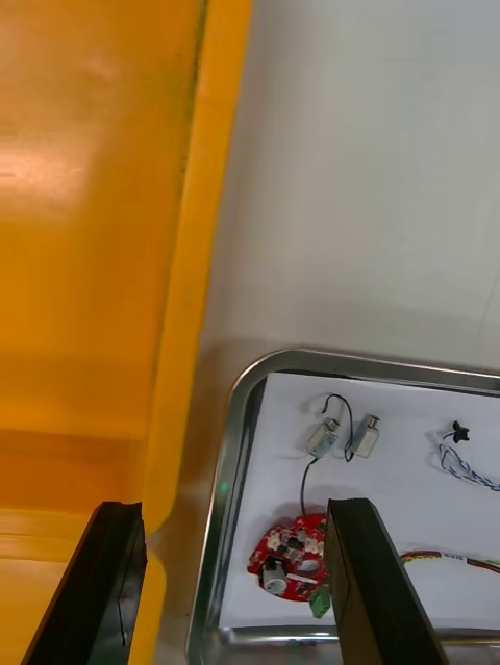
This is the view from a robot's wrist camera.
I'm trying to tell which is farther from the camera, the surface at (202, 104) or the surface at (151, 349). surface at (151, 349)
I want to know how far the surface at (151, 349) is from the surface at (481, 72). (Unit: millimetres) 259
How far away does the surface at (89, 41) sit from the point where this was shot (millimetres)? 206
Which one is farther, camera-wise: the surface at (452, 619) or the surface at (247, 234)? surface at (452, 619)
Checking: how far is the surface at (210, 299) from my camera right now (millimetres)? 254
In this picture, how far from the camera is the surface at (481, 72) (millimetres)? 240
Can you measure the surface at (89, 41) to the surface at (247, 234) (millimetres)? 131
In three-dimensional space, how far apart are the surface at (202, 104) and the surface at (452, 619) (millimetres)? 428
